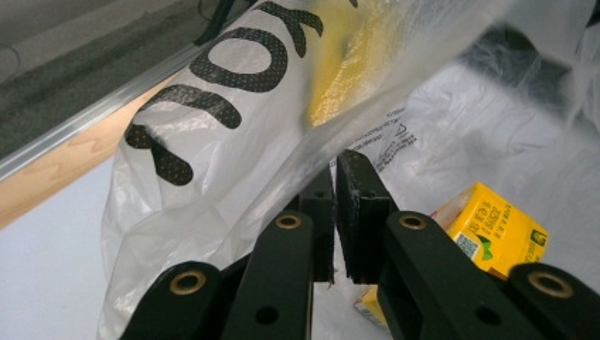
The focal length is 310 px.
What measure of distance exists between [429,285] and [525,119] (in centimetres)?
35.3

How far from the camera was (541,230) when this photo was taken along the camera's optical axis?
0.145 m

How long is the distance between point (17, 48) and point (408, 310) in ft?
5.445

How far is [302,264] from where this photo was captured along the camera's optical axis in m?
0.059

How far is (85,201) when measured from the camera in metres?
0.238

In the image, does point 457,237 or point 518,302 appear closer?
point 518,302

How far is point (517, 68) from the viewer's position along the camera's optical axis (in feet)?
1.105

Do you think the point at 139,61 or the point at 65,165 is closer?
the point at 65,165

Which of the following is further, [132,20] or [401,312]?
[132,20]

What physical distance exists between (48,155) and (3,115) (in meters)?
1.111

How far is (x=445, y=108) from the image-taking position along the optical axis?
317mm

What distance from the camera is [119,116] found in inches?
11.90

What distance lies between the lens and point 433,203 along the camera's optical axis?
268 mm

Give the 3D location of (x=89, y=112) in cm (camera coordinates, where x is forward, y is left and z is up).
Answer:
(107.5, 74.2, 20.3)

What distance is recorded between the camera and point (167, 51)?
4.131 ft

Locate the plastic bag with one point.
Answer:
(234, 135)

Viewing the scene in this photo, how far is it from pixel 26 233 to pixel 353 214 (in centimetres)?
25.8

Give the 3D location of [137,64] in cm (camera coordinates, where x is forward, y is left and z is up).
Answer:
(121.2, 64.4, 42.0)
